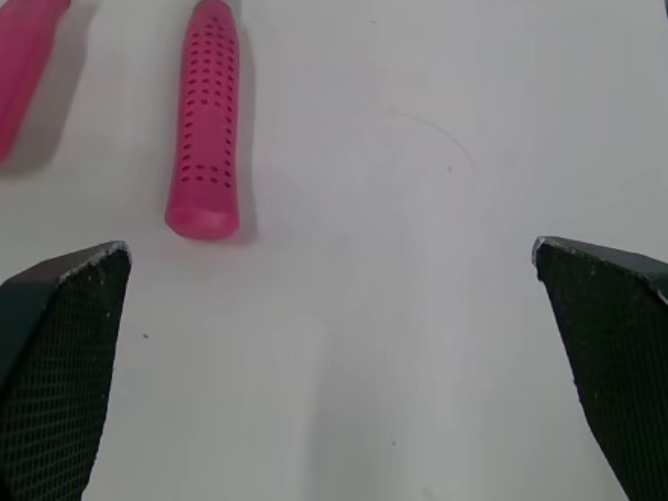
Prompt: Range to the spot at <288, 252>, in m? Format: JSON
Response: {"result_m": 0.195}

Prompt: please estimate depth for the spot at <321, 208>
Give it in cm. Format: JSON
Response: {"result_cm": 20.6}

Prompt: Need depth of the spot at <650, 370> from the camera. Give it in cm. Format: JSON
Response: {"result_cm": 7.7}

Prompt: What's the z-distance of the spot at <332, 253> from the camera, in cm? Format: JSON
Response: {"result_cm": 19.9}

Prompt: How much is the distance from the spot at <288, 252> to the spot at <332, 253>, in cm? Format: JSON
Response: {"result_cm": 1.5}

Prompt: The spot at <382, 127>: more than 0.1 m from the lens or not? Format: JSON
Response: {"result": true}

